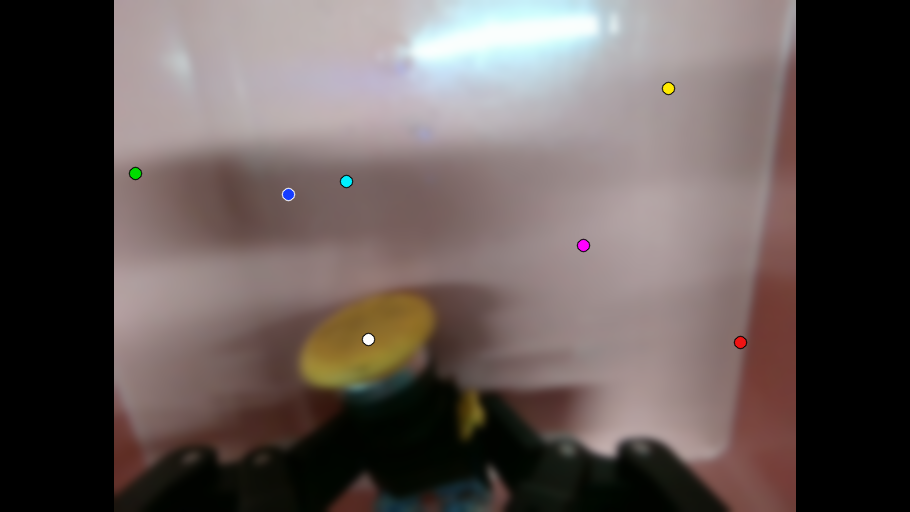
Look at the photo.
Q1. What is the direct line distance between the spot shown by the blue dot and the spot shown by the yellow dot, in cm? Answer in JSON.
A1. {"answer_cm": 11.4}

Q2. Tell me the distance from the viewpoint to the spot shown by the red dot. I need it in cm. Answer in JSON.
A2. {"answer_cm": 14.0}

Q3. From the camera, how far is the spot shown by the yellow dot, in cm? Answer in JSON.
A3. {"answer_cm": 11.6}

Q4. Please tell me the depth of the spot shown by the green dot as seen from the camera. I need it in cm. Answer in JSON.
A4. {"answer_cm": 11.9}

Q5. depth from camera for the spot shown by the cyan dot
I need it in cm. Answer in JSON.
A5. {"answer_cm": 12.2}

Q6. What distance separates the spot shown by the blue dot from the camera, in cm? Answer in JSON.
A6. {"answer_cm": 12.2}

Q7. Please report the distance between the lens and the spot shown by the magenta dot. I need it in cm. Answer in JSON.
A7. {"answer_cm": 12.9}

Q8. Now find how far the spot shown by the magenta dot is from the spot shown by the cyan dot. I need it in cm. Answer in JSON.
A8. {"answer_cm": 7.5}

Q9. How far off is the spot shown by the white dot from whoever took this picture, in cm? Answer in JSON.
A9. {"answer_cm": 11.6}

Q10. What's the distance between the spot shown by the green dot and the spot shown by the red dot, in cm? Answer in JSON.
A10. {"answer_cm": 19.9}

